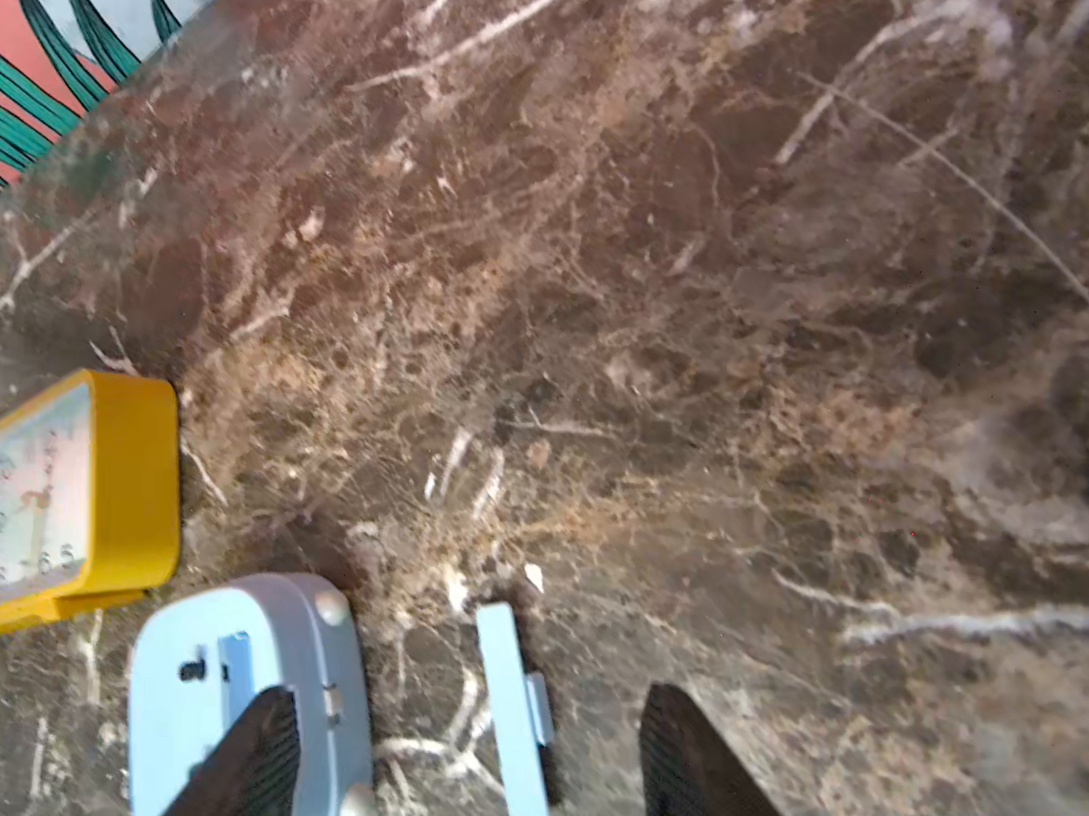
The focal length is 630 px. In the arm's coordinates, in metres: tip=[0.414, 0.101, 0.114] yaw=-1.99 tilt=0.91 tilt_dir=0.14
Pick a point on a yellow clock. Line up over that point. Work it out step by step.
Yellow clock: pixel (71, 471)
Where the gripper would land: (669, 639)
Error right in the picture ≈ -0.290 m
Error up in the picture ≈ 0.056 m
Picture right, in the arm's axes = (cos(yaw), sin(yaw)) = (cos(-1.99), sin(-1.99)) = (-0.407, -0.913)
Picture up, in the arm's axes = (-sin(yaw), cos(yaw)) = (0.913, -0.407)
Move = error right · picture right + error up · picture up = -0.290 · (-0.407, -0.913) + 0.056 · (0.913, -0.407) = (0.169, 0.242) m
Target = tip + move = (0.414, 0.101) + (0.169, 0.242) = (0.583, 0.343) m
Length of the move = √(0.169² + 0.242²) = 0.295 m
Lined up already (within 0.02 m)? 0.295 ≥ 0.02, so no
